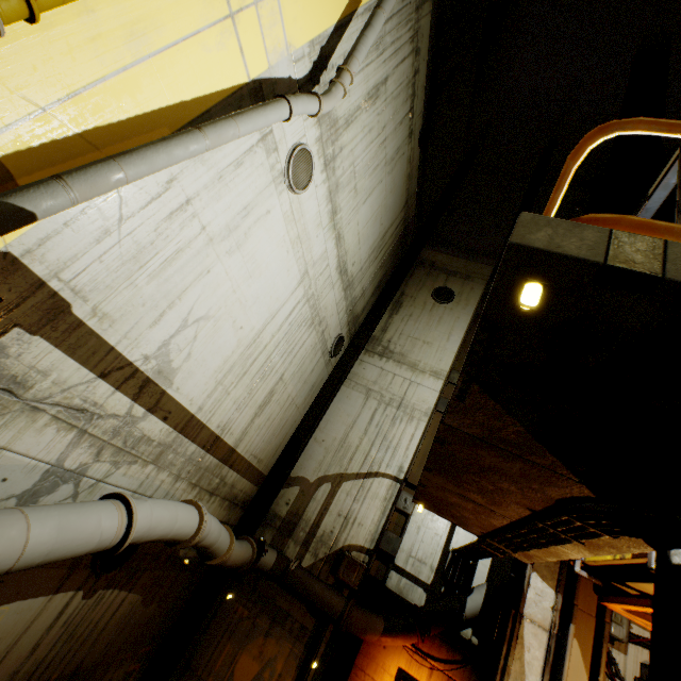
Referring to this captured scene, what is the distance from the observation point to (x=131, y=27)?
3188mm

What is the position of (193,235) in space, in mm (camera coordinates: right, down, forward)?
(-1988, -1414, 4594)

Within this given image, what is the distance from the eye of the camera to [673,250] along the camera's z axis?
128cm

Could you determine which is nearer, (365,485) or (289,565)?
(289,565)

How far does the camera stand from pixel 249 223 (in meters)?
5.46

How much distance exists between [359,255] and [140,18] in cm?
707

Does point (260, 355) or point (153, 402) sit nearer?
point (153, 402)

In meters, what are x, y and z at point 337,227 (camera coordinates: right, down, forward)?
(-0.06, -2.70, 8.11)

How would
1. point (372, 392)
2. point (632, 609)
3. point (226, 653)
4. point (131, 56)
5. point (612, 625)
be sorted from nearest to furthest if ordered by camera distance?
point (131, 56) → point (632, 609) → point (612, 625) → point (226, 653) → point (372, 392)

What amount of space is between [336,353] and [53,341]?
7.88 meters

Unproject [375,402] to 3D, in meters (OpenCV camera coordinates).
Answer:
(1.08, 1.94, 10.62)

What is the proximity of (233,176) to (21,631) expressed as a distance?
6.63 meters

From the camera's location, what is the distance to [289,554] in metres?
8.55

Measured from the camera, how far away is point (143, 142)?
3627mm

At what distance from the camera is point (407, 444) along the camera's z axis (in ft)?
32.1

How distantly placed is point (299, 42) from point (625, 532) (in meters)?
7.07

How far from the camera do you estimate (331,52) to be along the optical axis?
5.76m

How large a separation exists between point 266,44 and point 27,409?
530 centimetres

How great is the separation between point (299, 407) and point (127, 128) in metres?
7.65

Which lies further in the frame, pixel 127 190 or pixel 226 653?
pixel 226 653

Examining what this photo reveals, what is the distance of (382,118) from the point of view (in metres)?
8.19

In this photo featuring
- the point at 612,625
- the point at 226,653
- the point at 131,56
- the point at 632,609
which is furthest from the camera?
the point at 226,653

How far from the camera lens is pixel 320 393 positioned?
426 inches
